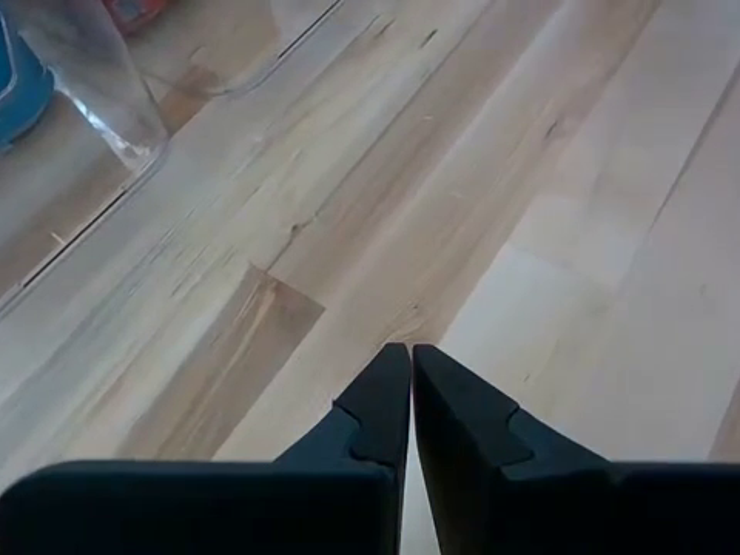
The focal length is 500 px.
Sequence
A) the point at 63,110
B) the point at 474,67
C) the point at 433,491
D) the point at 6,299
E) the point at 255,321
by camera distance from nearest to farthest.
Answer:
1. the point at 433,491
2. the point at 255,321
3. the point at 6,299
4. the point at 474,67
5. the point at 63,110

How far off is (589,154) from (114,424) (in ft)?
0.719

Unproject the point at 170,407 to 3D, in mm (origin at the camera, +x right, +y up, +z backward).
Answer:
(-75, -49, -184)

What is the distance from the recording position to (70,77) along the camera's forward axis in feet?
0.968

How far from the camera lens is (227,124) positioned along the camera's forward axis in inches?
10.03

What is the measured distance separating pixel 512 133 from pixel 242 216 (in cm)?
12.7

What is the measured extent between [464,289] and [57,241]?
0.190 metres

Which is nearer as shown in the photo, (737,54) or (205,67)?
(737,54)

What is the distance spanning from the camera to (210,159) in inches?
9.61

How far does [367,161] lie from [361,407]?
172 mm

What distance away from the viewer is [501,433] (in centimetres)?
6.6

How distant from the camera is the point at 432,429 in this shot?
0.278 feet

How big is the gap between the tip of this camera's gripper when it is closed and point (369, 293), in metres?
0.088

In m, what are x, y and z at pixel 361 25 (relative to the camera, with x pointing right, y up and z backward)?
(-0.005, 0.141, -0.278)

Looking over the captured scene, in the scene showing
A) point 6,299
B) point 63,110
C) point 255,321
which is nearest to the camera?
point 255,321

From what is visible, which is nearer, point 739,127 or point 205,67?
point 739,127

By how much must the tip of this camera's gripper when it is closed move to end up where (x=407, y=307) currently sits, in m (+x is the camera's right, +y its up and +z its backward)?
(0.006, 0.009, -0.081)

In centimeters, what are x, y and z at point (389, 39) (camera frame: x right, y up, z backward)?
(1.0, 12.9, -27.0)

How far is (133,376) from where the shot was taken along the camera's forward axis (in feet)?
0.630

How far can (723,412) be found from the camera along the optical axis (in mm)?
157

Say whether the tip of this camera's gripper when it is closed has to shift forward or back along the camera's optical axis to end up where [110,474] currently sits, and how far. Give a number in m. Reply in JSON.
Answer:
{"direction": "back", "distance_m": 0.075}

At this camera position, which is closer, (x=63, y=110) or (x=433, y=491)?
(x=433, y=491)

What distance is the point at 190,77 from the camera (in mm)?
278

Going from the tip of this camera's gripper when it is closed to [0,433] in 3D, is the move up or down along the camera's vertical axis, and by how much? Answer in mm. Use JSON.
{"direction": "down", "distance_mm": 41}

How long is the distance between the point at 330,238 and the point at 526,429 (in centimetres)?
15.3

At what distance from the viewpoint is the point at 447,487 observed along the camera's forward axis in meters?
0.076
